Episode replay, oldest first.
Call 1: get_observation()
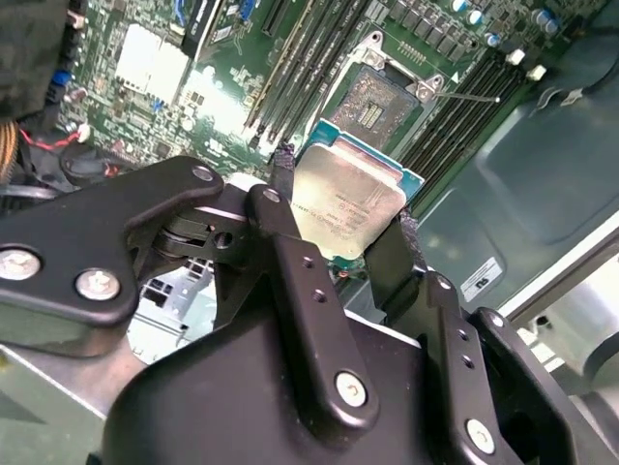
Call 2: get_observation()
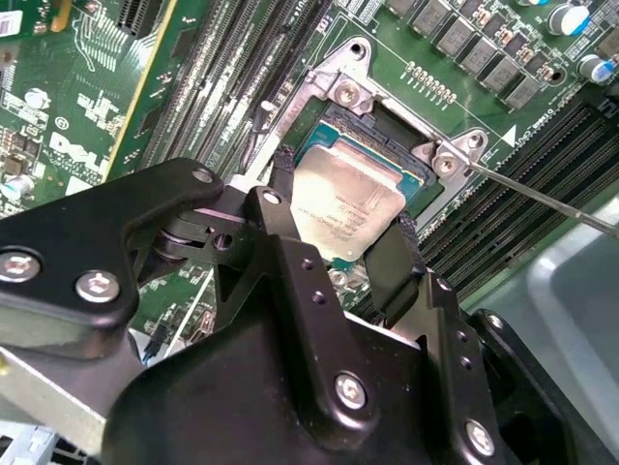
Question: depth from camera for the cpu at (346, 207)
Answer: 5.7 in

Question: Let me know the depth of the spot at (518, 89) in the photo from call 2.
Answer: 5.0 in

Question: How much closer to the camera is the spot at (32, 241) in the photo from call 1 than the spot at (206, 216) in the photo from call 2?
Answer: 1.5 in

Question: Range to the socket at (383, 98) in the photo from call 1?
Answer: 11.3 in

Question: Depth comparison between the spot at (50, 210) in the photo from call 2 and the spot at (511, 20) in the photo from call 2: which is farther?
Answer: the spot at (511, 20) in the photo from call 2

